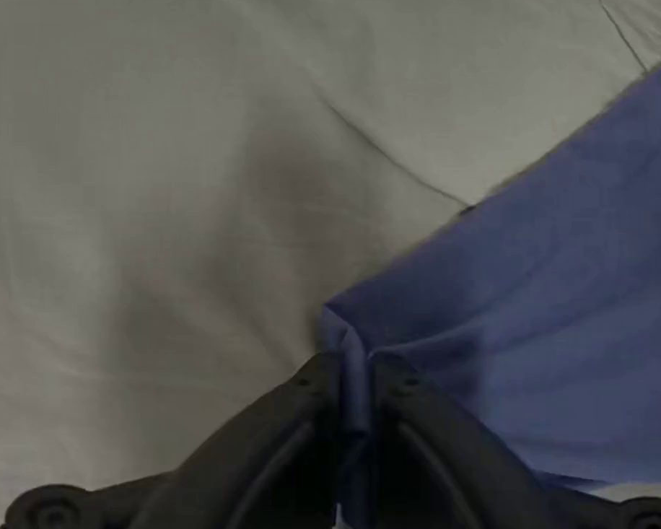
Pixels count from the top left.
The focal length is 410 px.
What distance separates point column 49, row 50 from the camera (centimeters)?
~14.5 centimeters.
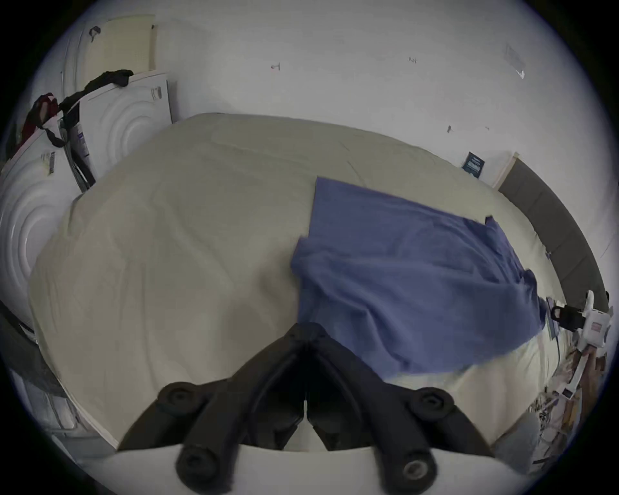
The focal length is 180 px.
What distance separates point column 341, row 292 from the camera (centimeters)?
~19.1 centimeters.
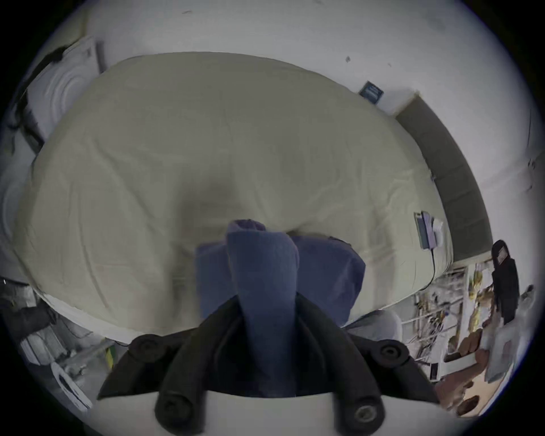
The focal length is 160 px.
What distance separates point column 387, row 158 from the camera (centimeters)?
~50.1 centimeters.
